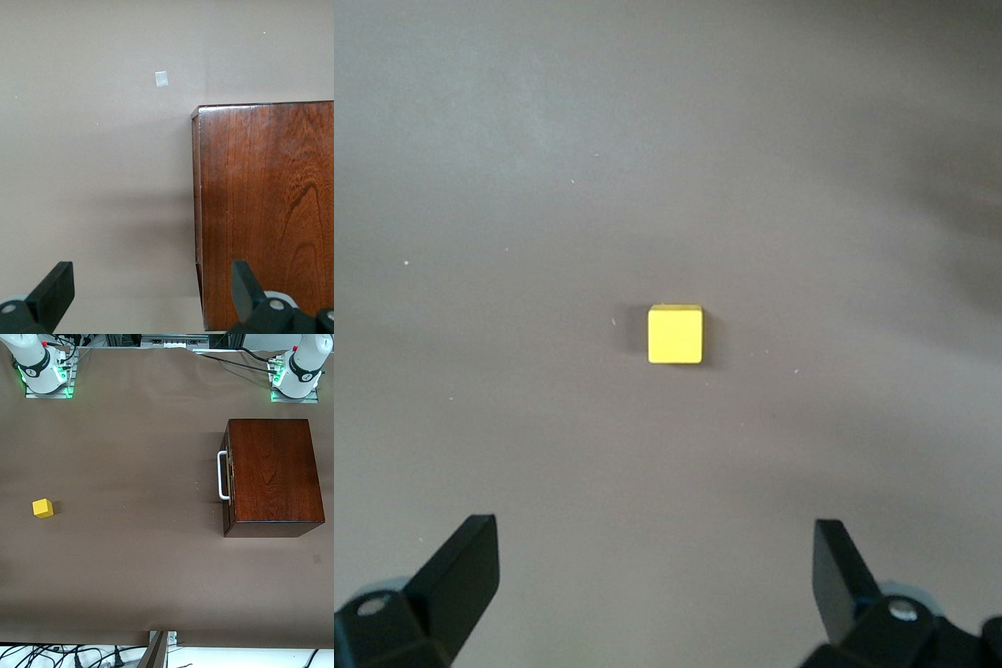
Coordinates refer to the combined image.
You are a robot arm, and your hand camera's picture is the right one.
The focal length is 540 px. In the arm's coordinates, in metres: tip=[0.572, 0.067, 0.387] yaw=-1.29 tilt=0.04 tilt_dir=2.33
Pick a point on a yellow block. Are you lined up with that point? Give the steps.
Yellow block: pixel (675, 335)
Spot straight below the gripper: (695, 350)
Error right in the image ≈ -0.019 m
Error up in the image ≈ 0.014 m
Image right, in the arm's axes = (cos(yaw), sin(yaw)) = (cos(-1.29), sin(-1.29)) = (0.277, -0.961)
Image up, in the arm's axes = (-sin(yaw), cos(yaw)) = (0.961, 0.277)
Move = error right × image right + error up × image up = -0.019 × (0.277, -0.961) + 0.014 × (0.961, 0.277) = (0.008, 0.022) m
Target = tip + move = (0.572, 0.067) + (0.008, 0.022) = (0.580, 0.089) m
Length of the move = √(0.008² + 0.022²) = 0.023 m
Lined up (within 0.02 m)? 0.023 ≥ 0.02, so no
